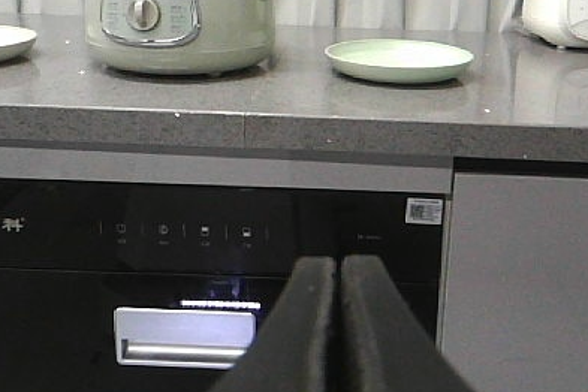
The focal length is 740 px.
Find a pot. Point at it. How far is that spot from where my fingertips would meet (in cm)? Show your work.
Where the fingertips would meet: at (341, 310), depth: about 12.0 cm
Pot: at (159, 21), depth: about 87.5 cm
Ahead = object depth - fingertip depth = 87.5 - 12.0 = 75.5 cm
Right of the fingertips: about -21.5 cm
Down from the fingertips: about -15.3 cm
Total distance = sqrt(ahead^2 + right^2 + down^2) = sqrt(75.5^2 + (-21.5)^2 + (-15.3)^2) = 80.0 cm
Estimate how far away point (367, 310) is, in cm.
9.8
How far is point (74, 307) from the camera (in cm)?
90.9
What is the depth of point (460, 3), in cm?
138.3
